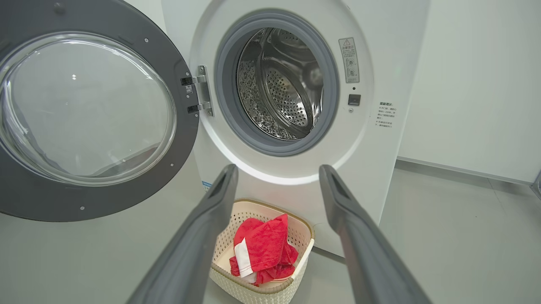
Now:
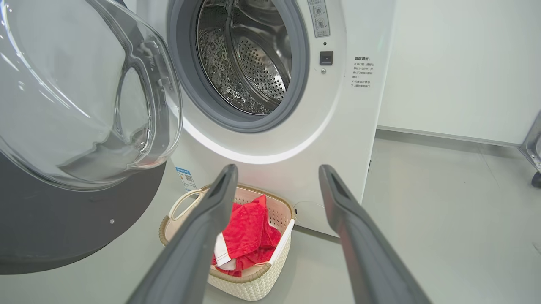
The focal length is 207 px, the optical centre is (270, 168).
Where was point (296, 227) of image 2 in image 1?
[313, 248]
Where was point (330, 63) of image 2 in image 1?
[357, 104]
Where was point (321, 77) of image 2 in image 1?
[349, 114]
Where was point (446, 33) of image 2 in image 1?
[461, 75]
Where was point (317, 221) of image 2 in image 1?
[332, 243]
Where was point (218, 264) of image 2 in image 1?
[241, 276]
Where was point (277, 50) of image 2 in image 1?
[302, 82]
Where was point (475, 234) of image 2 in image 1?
[486, 268]
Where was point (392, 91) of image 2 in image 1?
[408, 124]
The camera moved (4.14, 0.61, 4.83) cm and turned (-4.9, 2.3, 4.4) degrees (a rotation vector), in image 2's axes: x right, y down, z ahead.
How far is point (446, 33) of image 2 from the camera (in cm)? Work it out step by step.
In image 1: (461, 75)
Lens distortion: too large to triangulate
Depth by eye ≈ 66.9 cm
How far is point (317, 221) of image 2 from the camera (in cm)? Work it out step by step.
In image 1: (332, 243)
Lens distortion: small
Corrected for the turn = (332, 243) rotated by (4.9, -2.3, -4.4) degrees = (326, 218)
Disparity in x = 326 - 317 = 9 px, too small to triangulate
Depth by eye ≈ 53.9 cm
